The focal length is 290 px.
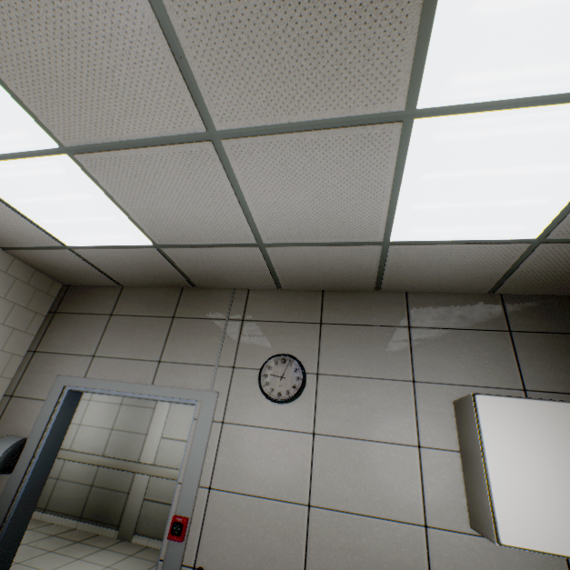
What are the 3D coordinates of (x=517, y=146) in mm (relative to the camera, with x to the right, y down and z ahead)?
(1152, -684, 1442)

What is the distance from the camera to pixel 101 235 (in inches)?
103

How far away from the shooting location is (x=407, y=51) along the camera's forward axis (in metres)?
1.16

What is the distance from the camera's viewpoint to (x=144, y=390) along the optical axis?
112 inches

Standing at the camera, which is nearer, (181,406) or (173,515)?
(173,515)

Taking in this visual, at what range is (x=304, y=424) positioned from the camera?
8.07 feet

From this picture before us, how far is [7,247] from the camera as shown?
3083 mm

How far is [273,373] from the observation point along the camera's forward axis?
266 centimetres

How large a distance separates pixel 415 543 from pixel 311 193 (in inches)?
97.1

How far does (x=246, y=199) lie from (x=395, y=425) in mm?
2094

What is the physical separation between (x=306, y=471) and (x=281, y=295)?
1.59 m

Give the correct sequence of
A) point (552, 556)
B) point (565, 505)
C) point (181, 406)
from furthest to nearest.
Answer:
point (181, 406) > point (552, 556) > point (565, 505)

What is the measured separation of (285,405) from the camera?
2.56 metres

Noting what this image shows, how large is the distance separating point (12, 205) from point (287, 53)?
8.34 feet

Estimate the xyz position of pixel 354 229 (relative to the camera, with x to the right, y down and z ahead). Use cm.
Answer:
(51, -41, 213)

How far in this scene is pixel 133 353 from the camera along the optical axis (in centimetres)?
310

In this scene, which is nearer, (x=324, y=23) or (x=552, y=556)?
(x=324, y=23)

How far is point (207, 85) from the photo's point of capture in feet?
4.48

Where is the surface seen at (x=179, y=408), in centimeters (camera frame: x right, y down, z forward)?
(-216, 253, 595)

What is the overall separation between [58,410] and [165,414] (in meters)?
3.27

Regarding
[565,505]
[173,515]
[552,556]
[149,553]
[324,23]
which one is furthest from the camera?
[149,553]

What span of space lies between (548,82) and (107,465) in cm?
767

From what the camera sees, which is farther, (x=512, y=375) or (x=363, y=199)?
(x=512, y=375)
